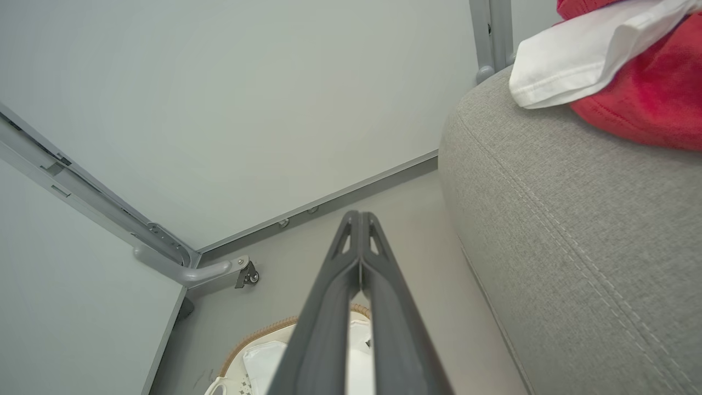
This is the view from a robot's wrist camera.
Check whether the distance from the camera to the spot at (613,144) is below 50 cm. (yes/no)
Yes.

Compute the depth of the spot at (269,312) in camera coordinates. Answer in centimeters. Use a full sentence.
The depth of the spot at (269,312) is 66.7 cm.

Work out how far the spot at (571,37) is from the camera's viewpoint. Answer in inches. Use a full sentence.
The camera sees the spot at (571,37) at a depth of 8.1 in.

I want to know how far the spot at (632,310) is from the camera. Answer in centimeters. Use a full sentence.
The distance between the lens and the spot at (632,310) is 14.3 cm.

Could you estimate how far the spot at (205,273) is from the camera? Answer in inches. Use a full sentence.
Seen from the camera, the spot at (205,273) lies at a depth of 28.9 in.

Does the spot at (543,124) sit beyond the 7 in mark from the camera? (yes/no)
Yes.

